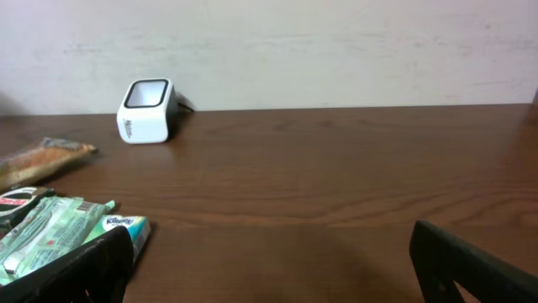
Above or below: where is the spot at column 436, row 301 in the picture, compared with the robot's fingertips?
The spot at column 436, row 301 appears below the robot's fingertips in the picture.

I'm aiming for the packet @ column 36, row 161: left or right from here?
Pretty sure it's left.

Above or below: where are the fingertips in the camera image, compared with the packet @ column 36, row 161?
The fingertips appear below the packet @ column 36, row 161 in the camera image.

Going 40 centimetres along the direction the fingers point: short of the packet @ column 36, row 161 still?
no

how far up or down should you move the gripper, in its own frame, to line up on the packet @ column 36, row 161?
Move 9.9 centimetres down.

